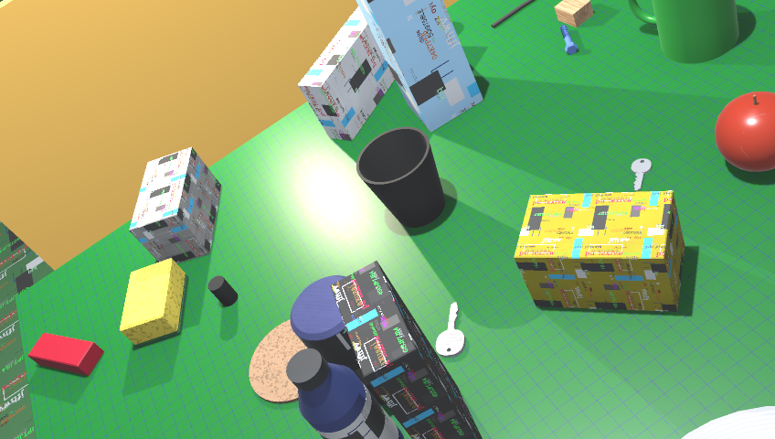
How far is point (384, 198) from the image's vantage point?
845 millimetres

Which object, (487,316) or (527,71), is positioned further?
(527,71)

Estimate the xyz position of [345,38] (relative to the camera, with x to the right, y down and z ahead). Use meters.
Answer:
(-0.051, -0.222, 1.009)

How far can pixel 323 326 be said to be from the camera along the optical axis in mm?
670

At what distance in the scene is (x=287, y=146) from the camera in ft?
3.510

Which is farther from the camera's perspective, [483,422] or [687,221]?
[687,221]

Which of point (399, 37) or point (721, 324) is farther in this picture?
point (399, 37)

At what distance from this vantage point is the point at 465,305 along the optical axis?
0.786 m

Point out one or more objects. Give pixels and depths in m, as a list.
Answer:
- sponge (154, 304): 0.906 m
- block (66, 353): 0.935 m

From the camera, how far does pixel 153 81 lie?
1241mm

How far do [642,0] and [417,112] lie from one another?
0.302 meters

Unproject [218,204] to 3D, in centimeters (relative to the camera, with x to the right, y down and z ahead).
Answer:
(-21.5, -1.9, 104.6)

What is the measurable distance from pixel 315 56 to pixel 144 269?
528 millimetres

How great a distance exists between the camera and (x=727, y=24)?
849mm

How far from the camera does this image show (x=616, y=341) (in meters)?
0.697

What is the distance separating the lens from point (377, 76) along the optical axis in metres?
1.044

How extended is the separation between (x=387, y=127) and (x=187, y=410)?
1.345 feet

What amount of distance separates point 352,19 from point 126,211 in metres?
0.544
